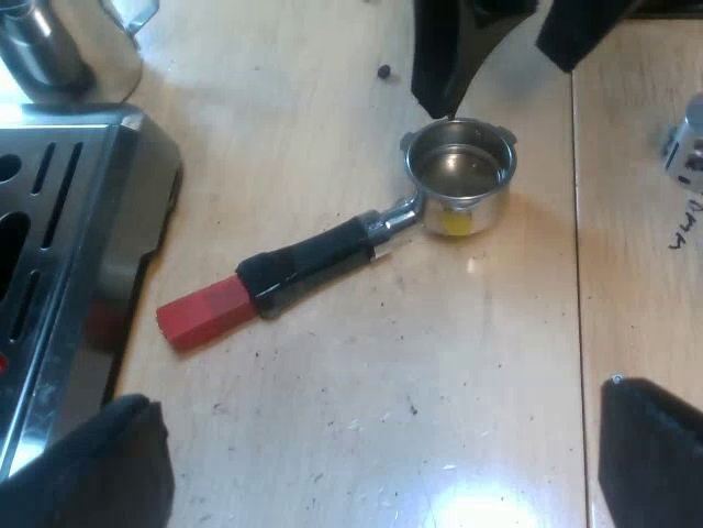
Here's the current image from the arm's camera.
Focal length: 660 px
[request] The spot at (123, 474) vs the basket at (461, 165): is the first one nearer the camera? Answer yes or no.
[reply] yes
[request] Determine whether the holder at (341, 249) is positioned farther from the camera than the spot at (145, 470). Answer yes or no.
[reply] yes
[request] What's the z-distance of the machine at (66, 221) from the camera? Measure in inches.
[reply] The camera is 13.5 in from the machine at (66, 221).
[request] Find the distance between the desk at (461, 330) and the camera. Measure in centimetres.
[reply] Somewhere near 35.1 cm.
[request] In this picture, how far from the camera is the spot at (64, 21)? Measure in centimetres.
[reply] I'd say 39.9 cm.
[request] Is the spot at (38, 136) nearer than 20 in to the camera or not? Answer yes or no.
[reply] yes
